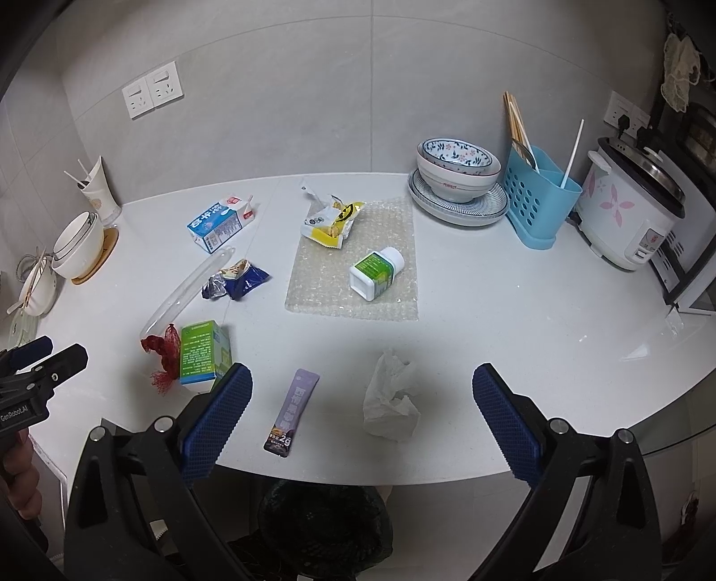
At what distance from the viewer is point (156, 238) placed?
0.452 meters

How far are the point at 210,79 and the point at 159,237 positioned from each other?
1.115 ft

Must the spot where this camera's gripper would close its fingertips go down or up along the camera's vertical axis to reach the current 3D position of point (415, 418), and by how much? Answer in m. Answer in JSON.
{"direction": "down", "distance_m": 0.079}

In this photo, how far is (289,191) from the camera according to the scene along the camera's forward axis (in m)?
0.512

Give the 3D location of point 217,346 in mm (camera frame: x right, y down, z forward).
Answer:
(-168, 62, 279)

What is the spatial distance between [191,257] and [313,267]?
0.234 metres

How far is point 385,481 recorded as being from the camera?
23.2cm

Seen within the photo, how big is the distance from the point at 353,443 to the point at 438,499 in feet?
2.983

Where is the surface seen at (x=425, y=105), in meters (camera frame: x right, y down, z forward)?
(0.113, -0.345, 0.415)

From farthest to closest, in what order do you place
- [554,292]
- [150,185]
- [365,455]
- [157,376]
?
1. [150,185]
2. [554,292]
3. [157,376]
4. [365,455]

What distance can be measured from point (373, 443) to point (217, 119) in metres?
0.618

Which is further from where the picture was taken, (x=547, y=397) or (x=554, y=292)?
(x=554, y=292)

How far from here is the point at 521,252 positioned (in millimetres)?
416

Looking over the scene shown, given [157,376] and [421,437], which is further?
[157,376]

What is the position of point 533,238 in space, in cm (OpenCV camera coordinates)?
(29.4, -9.3, 40.8)

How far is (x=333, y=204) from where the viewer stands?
17.50 inches

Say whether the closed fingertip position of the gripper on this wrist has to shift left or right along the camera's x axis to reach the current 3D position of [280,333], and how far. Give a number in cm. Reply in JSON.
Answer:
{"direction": "left", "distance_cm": 10.6}

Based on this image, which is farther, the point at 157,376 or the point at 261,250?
the point at 261,250

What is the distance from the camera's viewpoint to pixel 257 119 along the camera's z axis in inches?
17.10

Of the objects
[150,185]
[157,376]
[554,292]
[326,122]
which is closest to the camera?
[157,376]

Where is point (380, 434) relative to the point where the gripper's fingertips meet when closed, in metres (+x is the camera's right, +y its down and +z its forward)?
(0.015, 0.103, 0.117)

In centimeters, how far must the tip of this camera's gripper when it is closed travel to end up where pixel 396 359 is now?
18.9

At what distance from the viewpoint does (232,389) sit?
0.287 feet

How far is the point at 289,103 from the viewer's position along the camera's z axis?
1.355ft

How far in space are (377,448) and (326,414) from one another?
65 millimetres

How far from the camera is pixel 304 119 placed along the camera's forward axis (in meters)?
0.445

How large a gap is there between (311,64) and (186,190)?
431mm
